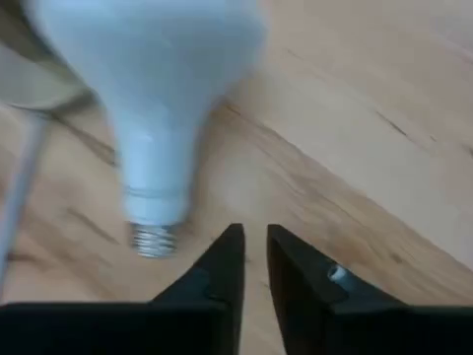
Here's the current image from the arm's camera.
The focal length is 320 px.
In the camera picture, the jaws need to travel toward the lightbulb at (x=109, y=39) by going up.
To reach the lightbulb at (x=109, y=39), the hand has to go left.
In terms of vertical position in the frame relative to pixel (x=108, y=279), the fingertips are further up.
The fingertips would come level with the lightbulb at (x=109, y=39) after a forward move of 2.1 cm.
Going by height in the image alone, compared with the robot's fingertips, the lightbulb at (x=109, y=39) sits higher.
